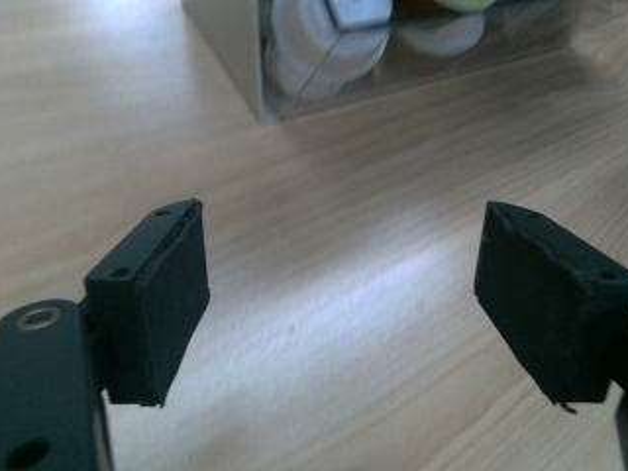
Query: Depth of point (544,36) minus depth of point (440,305)? A rough figure will do.
Result: by 4 inches
Query: Which one's further back, point (493,150) or point (161,281)?
Result: I think point (493,150).
Query: What's the range from the camera to point (67,24)? A rough figure will do.
Result: That's 10 inches.
Query: Quick one: depth of point (197,434)? A rough figure will do.
Result: It's about 6 inches away.
